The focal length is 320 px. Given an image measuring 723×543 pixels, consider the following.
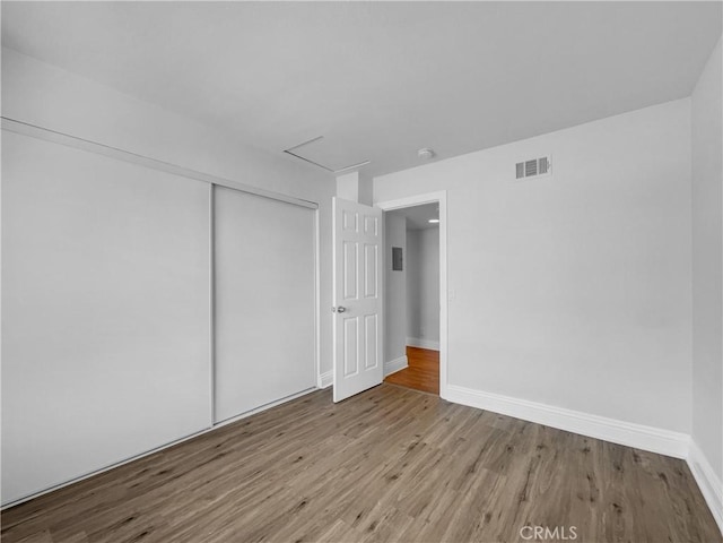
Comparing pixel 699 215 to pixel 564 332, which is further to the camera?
pixel 564 332

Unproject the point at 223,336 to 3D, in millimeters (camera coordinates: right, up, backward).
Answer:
(-1218, -572, -2779)

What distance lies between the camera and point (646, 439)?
7.55ft

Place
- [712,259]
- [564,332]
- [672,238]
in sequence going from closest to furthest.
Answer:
[712,259], [672,238], [564,332]

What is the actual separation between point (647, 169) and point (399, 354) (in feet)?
10.8

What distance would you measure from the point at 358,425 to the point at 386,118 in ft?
8.41

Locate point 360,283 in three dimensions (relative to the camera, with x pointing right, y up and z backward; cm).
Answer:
(-1, -13, -351)

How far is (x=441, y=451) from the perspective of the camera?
231 cm

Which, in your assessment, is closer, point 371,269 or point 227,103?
point 227,103

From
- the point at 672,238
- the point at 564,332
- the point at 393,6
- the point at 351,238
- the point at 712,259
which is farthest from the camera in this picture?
the point at 351,238

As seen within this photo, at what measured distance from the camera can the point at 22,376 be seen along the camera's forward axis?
1791 millimetres

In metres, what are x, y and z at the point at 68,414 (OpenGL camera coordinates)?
(-1.81, -0.88, -1.95)

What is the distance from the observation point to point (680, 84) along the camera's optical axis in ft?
6.75

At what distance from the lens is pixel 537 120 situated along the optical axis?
8.28ft

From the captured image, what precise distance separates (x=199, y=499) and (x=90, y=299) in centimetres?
141

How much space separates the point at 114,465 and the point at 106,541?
2.33ft

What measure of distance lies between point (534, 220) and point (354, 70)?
1.97 m

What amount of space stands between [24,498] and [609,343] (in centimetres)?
398

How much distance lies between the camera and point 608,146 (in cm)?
248

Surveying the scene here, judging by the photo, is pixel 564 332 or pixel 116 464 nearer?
pixel 116 464

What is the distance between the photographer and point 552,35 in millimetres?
1652

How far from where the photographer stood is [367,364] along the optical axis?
358 cm

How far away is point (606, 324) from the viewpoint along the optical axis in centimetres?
247
